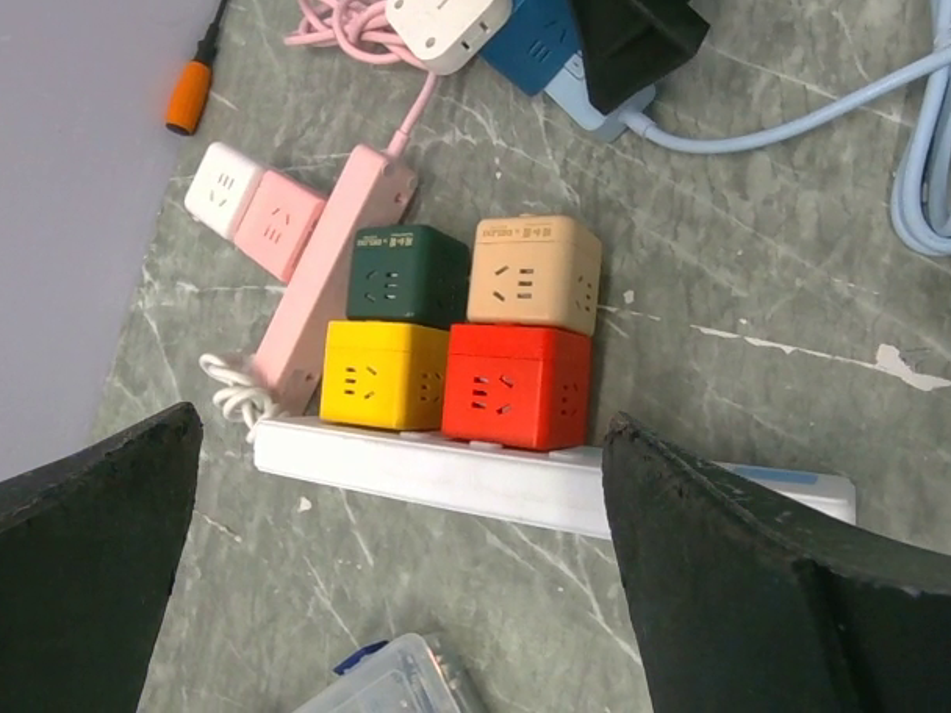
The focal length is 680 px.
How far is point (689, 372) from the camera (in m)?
0.353
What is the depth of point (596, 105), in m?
0.356
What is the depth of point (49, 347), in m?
0.577
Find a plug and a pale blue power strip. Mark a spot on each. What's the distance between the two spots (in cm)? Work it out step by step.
Plug: pixel (377, 180), depth ≈ 42.3 cm
Pale blue power strip: pixel (565, 88), depth ≈ 39.2 cm
Difference across the image ≈ 12.1 cm
Depth difference = 42.3 - 39.2 = 3.1 cm
Straight-line distance = √(difference across the image² + depth difference²) = √(12.1² + 3.1²) = 12.5 cm
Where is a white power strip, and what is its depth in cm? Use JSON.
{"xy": [465, 477], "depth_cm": 31.9}
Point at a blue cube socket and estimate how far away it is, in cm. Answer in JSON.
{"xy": [534, 44], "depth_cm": 37.2}
